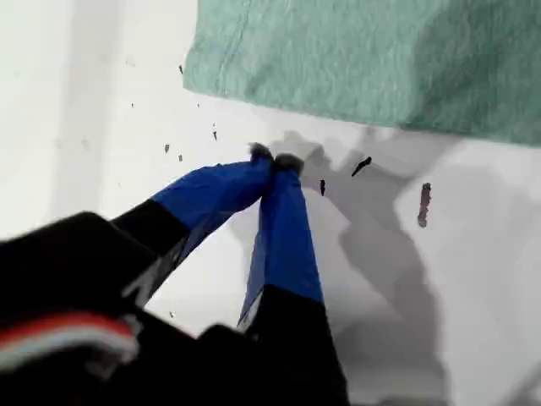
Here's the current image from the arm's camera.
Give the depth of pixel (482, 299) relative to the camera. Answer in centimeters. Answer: 15.3cm
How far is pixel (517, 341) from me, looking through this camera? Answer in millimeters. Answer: 153mm
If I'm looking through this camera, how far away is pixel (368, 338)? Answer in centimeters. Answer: 17.6cm
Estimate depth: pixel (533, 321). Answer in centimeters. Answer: 14.7cm
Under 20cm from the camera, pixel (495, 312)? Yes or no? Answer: yes
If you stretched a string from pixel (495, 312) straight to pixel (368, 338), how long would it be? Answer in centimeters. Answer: 5.0cm
